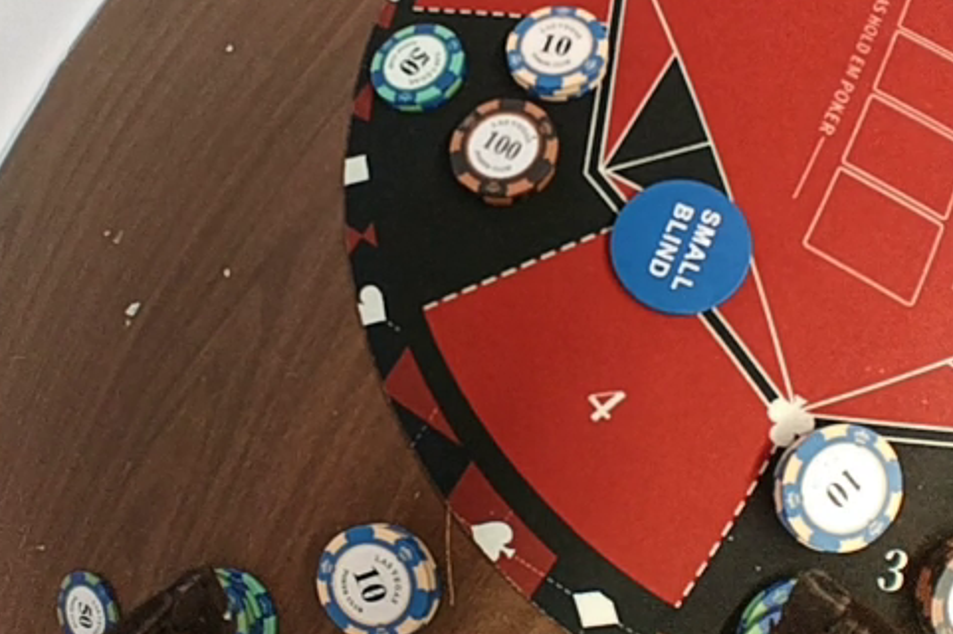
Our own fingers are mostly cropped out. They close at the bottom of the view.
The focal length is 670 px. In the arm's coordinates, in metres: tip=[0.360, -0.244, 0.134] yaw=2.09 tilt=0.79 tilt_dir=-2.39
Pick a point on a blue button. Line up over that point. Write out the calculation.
Blue button: at (682, 236)
Where the gripper would land: (586, 559)
Offset right in the image ≈ 0.037 m
Offset up in the image ≈ 0.107 m
Image right, in the arm's axes = (cos(yaw), sin(yaw)) = (cos(2.09), sin(2.09)) = (-0.496, 0.868)
Image up, in the arm's axes = (-sin(yaw), cos(yaw)) = (-0.868, -0.496)
Move = offset right * image right + offset up * image up = 0.037 * (-0.496, 0.868) + 0.107 * (-0.868, -0.496) = (-0.111, -0.021) m
New position = tip + move = (0.360, -0.244) + (-0.111, -0.021) = (0.249, -0.265) m
Length of the move = sqrt((-0.111)^2 + (-0.021)^2) = 0.113 m
Already lined up (within 0.02 m)? 0.113 >= 0.02, so no
